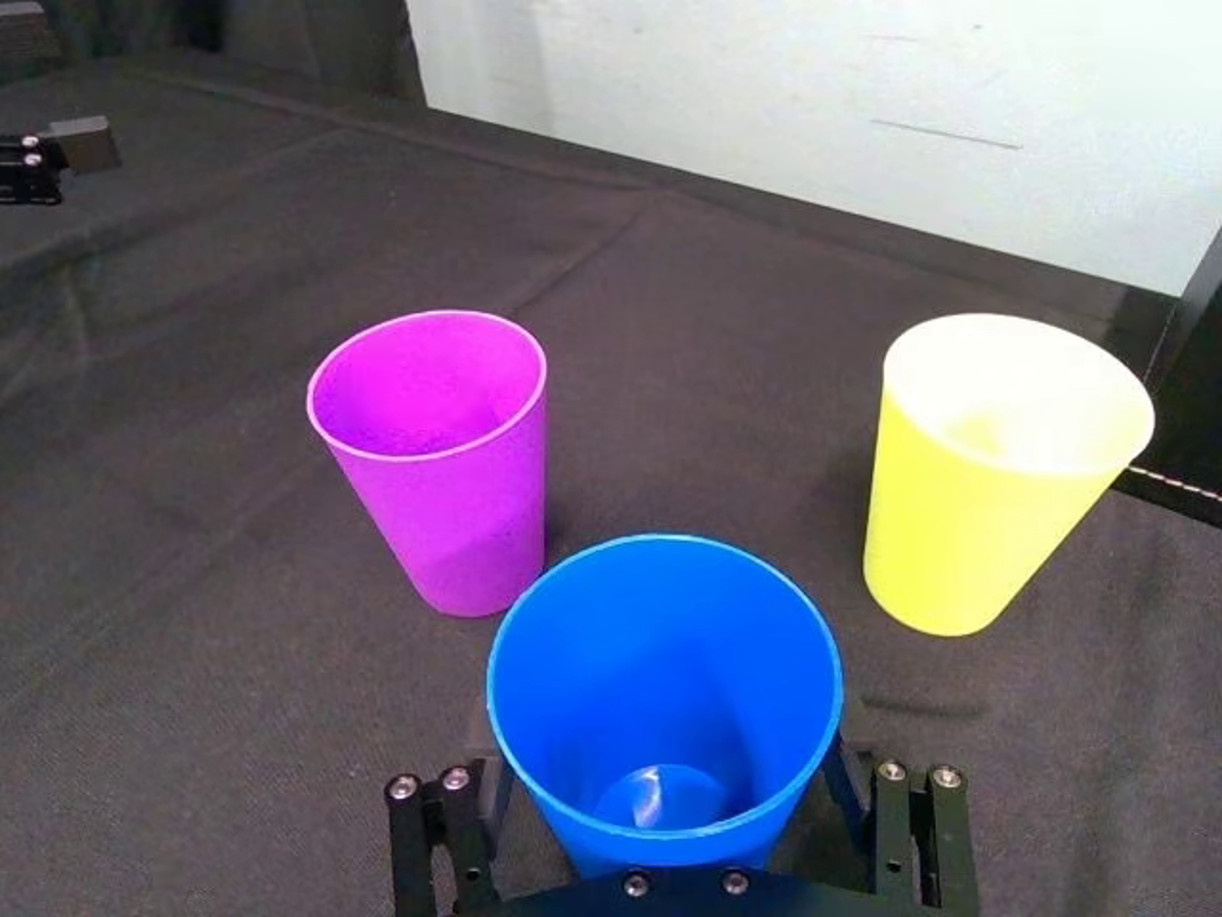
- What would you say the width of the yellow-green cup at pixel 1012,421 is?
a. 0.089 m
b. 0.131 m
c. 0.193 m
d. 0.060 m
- d
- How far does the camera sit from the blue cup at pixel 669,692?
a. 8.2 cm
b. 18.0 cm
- b
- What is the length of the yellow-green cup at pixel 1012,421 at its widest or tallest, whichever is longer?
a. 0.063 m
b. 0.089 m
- b
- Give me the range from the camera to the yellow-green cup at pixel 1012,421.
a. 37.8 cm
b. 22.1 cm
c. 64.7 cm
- b
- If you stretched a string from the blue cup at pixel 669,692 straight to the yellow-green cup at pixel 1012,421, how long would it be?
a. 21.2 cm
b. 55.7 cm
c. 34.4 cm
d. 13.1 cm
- d
